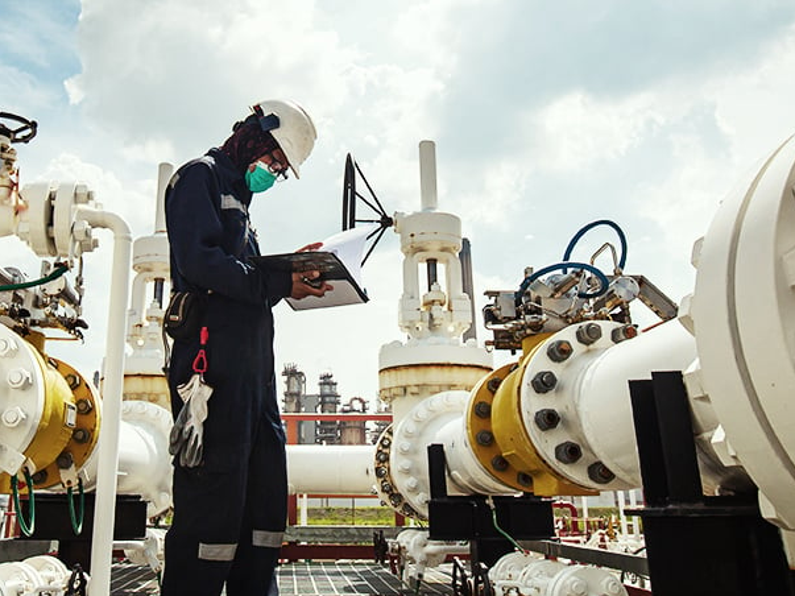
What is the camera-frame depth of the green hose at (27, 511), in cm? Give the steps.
Edges: (23, 466), (25, 537)
Physical size across the line of sight ~ 23.5 cm
Size in the image = sqrt((25 - 23)**2 + (537 - 466)**2) = 71 px
Focal length ~ 750 px
Distance from the camera = focal length * physical size / size in the image = 750 * 23.5 / 71 = 248.2 cm
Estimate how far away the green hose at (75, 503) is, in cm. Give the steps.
Edges: (71, 485), (79, 536)
Physical size across the line of sight ~ 21.1 cm
Size in the image = sqrt((79 - 71)**2 + (536 - 485)**2) = 52 px
Distance from the camera = focal length * physical size / size in the image = 750 * 21.1 / 52 = 304.3 cm
